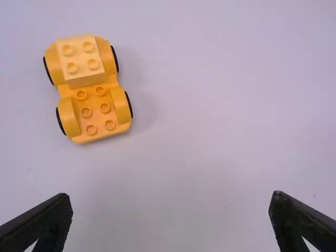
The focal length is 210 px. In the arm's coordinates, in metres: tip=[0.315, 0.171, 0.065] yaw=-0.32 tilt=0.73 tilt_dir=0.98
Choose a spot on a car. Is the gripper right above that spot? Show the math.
Car: pixel (95, 112)
Where the gripper would land: (145, 192)
Gap right in the image ≈ -0.047 m
Gap up in the image ≈ 0.066 m
Image right, in the arm's axes = (cos(yaw), sin(yaw)) = (cos(-0.32), sin(-0.32)) = (0.949, -0.315)
Image up, in the arm's axes = (-sin(yaw), cos(yaw)) = (0.315, 0.949)
Move = gap right · image right + gap up · image up = -0.047 · (0.949, -0.315) + 0.066 · (0.315, 0.949) = (-0.024, 0.077) m
New position = tip + move = (0.315, 0.171) + (-0.024, 0.077) = (0.291, 0.248) m
Length of the move = √((-0.024)² + 0.077²) = 0.081 m
Lined up (within 0.02 m)? 0.081 ≥ 0.02, so no
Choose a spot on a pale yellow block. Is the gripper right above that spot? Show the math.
Pale yellow block: pixel (80, 58)
Where the gripper would land: (145, 192)
Gap right in the image ≈ -0.059 m
Gap up in the image ≈ 0.106 m
Image right, in the arm's axes = (cos(yaw), sin(yaw)) = (cos(-0.32), sin(-0.32)) = (0.949, -0.315)
Image up, in the arm's axes = (-sin(yaw), cos(yaw)) = (0.315, 0.949)
Move = gap right · image right + gap up · image up = -0.059 · (0.949, -0.315) + 0.106 · (0.315, 0.949) = (-0.023, 0.119) m
New position = tip + move = (0.315, 0.171) + (-0.023, 0.119) = (0.292, 0.290) m
Length of the move = √((-0.023)² + 0.119²) = 0.121 m
Lined up (within 0.02 m)? 0.121 ≥ 0.02, so no
